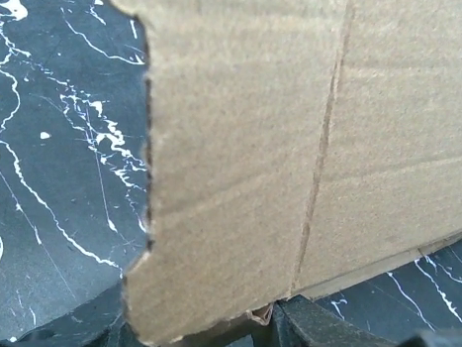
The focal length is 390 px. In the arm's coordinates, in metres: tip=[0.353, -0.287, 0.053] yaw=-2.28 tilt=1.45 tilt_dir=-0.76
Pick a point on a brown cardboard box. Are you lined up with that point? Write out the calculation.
Brown cardboard box: pixel (340, 121)
Going straight down, the gripper lands at: (204, 268)
Offset right in the picture ≈ -0.002 m
Offset up in the picture ≈ -0.006 m, ignoring height (the point only appears above the landing spot because of the viewpoint)
Picture right, in the arm's axes = (cos(yaw), sin(yaw)) = (cos(-2.28), sin(-2.28)) = (-0.651, -0.759)
Picture up, in the arm's axes = (-sin(yaw), cos(yaw)) = (0.759, -0.651)
Move = offset right × picture right + offset up × picture up = -0.002 × (-0.651, -0.759) + (-0.006) × (0.759, -0.651) = (-0.003, 0.005) m
New position = tip + move = (0.353, -0.287) + (-0.003, 0.005) = (0.350, -0.282) m
Distance to move = √((-0.003)² + 0.005²) = 0.006 m
Lined up (within 0.02 m)? 0.006 < 0.02, so yes
